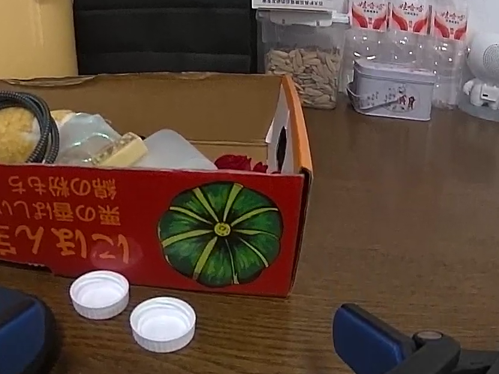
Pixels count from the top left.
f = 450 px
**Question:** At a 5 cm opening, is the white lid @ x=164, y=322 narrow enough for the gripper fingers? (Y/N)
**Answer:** Y

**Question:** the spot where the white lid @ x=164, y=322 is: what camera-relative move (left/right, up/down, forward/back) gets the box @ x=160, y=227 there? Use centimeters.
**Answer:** right by 0.2 cm, then down by 4.3 cm, then back by 1.4 cm

